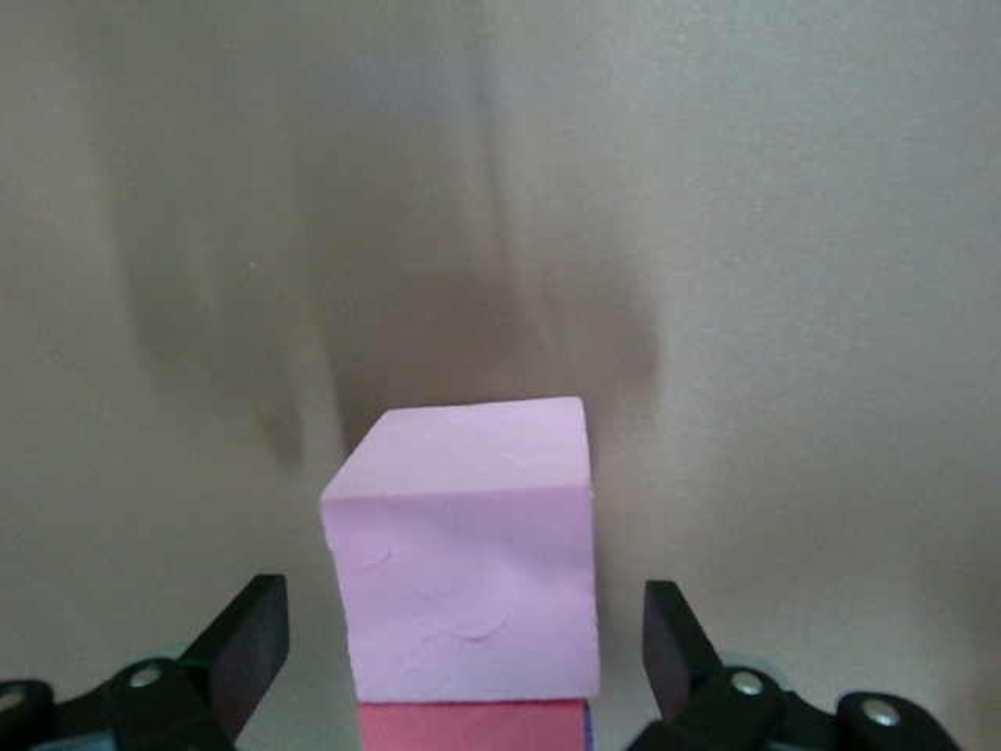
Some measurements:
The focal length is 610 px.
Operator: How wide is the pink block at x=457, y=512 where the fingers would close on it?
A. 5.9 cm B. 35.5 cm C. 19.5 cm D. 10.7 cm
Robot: A
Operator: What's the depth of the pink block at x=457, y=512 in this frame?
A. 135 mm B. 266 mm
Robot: A
